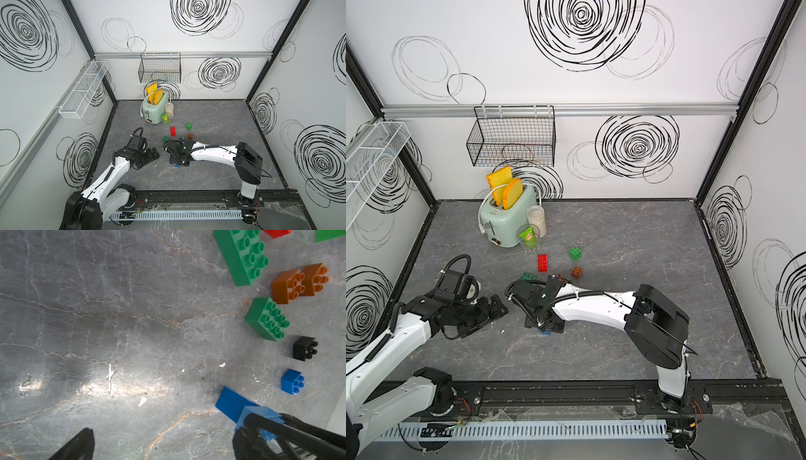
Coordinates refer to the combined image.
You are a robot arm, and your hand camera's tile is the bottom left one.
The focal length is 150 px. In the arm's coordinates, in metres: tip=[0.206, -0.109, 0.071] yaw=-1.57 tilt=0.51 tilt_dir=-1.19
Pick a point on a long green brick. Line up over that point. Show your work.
Long green brick: pixel (242, 250)
Spot straight below the gripper: (133, 386)
Error right in the picture: about 0.108 m
Error up in the picture: about 0.122 m
Picture right, in the arm's axes = (cos(yaw), sin(yaw)) = (cos(-1.57), sin(-1.57)) = (0.001, -1.000)
Picture up, in the arm's axes = (-sin(yaw), cos(yaw)) = (1.000, 0.001)
Move = error right * picture right + error up * picture up = 0.108 * (0.001, -1.000) + 0.122 * (1.000, 0.001) = (0.122, -0.108) m
Goal = tip + move = (0.206, -0.109) + (0.122, -0.108) = (0.328, -0.217) m
Length of the move = sqrt(0.122^2 + (-0.108)^2) = 0.163 m
Lined up to begin with (within 0.02 m)? 0.163 >= 0.02, so no
